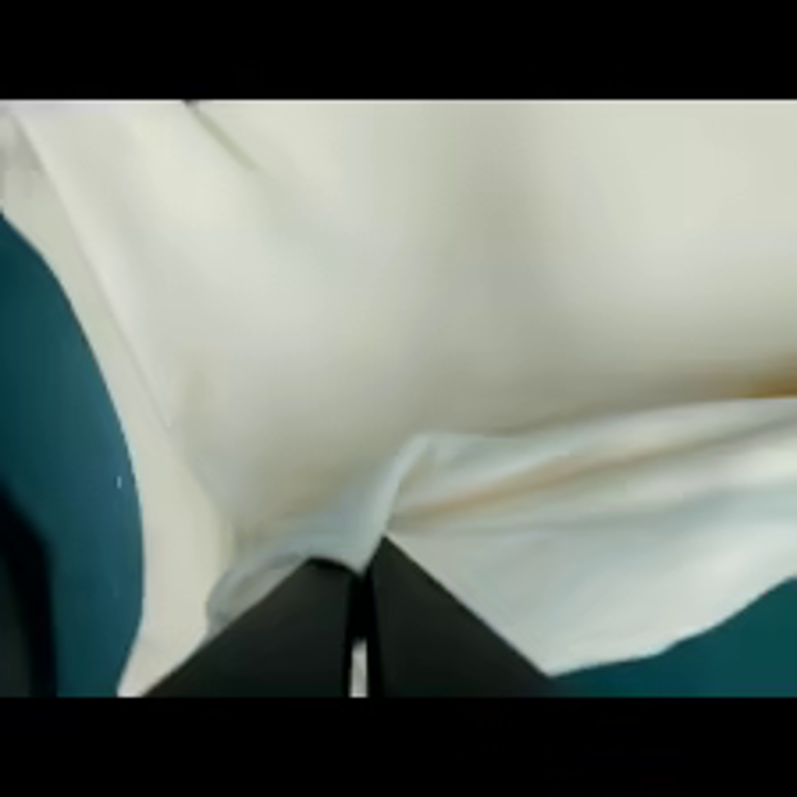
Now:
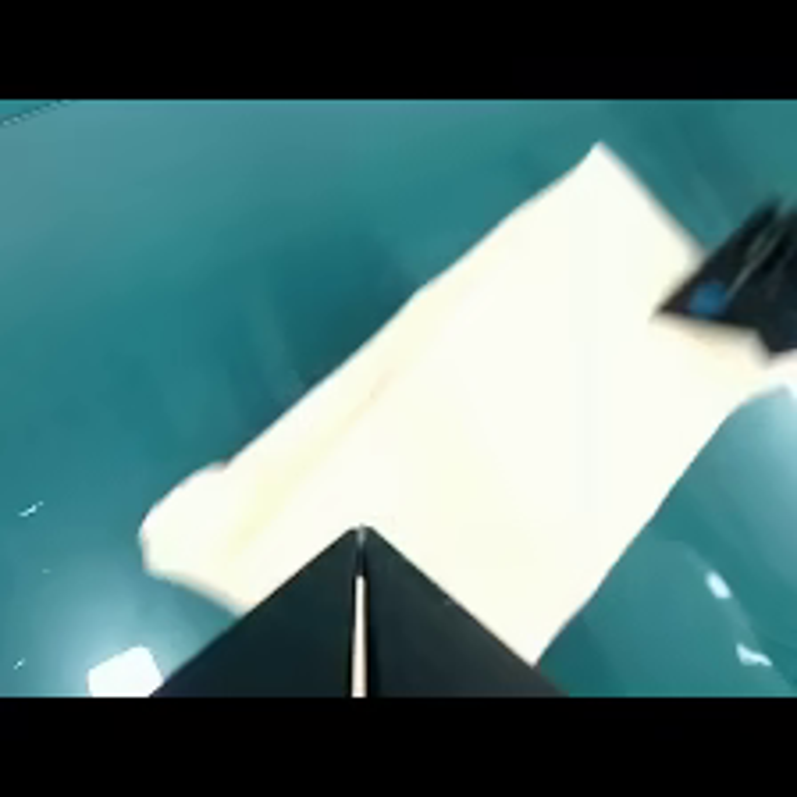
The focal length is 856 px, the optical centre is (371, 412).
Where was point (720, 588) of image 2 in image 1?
out of view
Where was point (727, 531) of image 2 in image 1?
out of view
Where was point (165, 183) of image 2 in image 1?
out of view
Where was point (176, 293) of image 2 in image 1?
out of view
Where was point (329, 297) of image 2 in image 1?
out of view
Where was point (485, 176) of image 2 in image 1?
out of view
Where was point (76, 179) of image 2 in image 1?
out of view
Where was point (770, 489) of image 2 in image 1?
out of view
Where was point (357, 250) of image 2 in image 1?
out of view
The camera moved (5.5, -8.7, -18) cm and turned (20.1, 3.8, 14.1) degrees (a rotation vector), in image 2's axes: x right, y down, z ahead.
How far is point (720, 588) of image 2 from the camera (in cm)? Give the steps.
In image 1: out of view, so can't triangulate
Estimated depth: about 51.4 cm
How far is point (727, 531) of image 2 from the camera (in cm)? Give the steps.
In image 1: out of view, so can't triangulate
Estimated depth: about 52.4 cm
